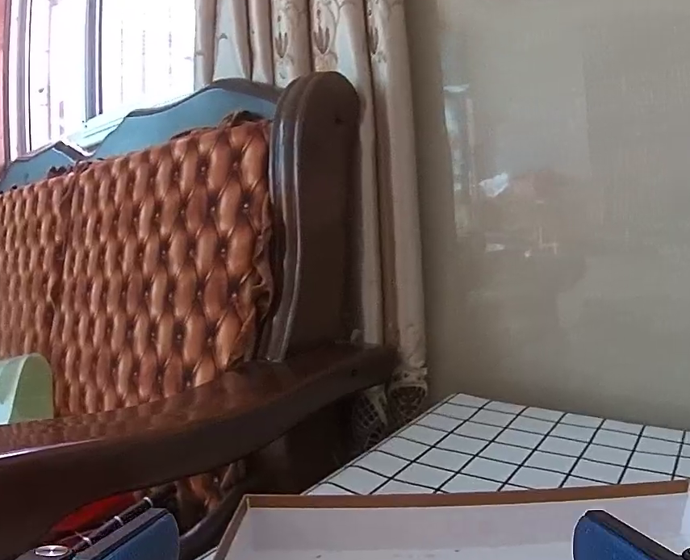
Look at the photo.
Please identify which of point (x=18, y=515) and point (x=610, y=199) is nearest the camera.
point (x=18, y=515)

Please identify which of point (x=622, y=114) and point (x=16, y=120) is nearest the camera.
point (x=622, y=114)

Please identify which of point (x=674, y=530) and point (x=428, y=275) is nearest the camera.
point (x=674, y=530)

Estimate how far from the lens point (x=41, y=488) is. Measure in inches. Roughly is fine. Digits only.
14

